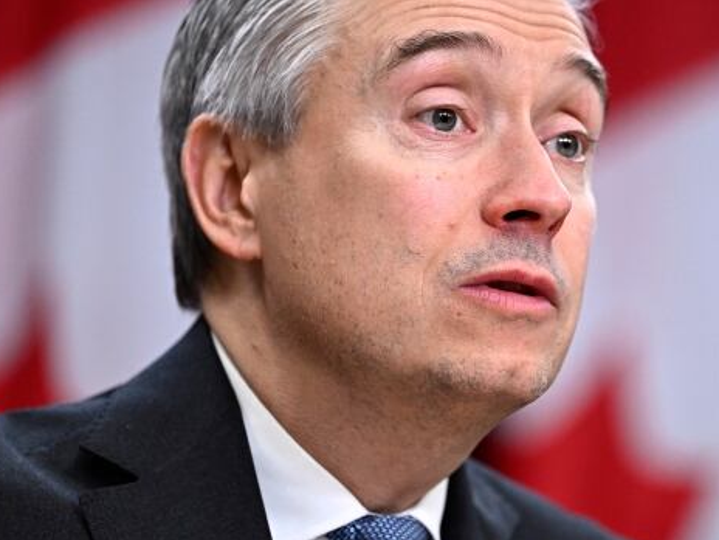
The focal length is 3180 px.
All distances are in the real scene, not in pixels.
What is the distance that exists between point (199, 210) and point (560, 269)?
22.6 inches

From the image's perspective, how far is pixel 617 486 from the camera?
25.3 ft

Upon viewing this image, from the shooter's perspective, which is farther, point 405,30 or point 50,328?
point 50,328

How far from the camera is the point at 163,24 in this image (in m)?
7.54

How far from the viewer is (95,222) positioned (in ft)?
24.1

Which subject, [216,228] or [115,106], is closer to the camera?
[216,228]

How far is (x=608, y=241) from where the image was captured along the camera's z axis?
25.4 ft

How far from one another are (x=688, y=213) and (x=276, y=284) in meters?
3.53

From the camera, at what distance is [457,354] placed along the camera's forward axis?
408 cm

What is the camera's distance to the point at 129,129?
746cm

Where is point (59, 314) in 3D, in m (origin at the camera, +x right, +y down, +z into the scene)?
(-0.68, 0.10, 7.22)

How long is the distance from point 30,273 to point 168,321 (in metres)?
0.34

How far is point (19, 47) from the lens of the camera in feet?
24.9

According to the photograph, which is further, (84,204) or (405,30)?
(84,204)

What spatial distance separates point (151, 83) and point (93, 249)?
0.45 metres

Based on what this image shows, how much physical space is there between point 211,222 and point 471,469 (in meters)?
1.09

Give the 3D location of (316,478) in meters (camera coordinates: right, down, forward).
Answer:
(-0.06, 0.29, 4.38)

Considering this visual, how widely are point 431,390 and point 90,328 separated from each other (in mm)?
3152

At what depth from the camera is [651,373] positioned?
759 cm

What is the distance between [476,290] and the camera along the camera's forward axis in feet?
13.4

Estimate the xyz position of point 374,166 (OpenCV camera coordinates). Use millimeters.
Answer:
(19, -135, 4180)
